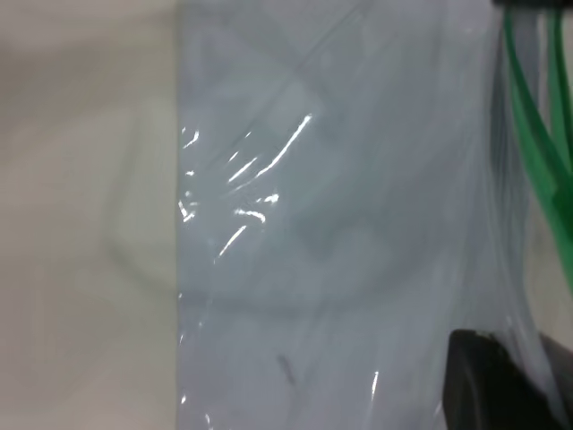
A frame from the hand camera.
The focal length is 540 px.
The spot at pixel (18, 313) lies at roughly 29.3cm from the camera.
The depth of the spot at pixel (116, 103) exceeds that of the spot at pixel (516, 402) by 23.2cm.
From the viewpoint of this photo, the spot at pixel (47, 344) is 28.3cm away.
